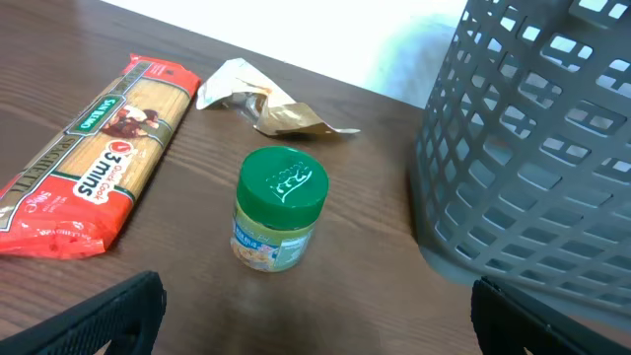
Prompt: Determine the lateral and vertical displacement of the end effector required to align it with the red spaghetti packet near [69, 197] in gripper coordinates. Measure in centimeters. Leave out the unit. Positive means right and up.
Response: -18.2, -4.3

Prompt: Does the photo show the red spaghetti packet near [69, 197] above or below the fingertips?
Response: above

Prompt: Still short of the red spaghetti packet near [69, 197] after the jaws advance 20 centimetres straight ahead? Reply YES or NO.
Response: NO

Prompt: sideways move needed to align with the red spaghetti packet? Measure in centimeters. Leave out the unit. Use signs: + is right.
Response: -18.2

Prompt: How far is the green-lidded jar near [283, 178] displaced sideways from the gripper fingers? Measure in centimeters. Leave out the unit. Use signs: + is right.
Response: -2.4

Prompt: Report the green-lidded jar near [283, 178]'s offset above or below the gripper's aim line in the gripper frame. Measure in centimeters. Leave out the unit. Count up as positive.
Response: -2.9

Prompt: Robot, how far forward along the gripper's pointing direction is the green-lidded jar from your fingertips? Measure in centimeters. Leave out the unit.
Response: 13.4

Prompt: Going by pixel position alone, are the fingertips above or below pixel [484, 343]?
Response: above

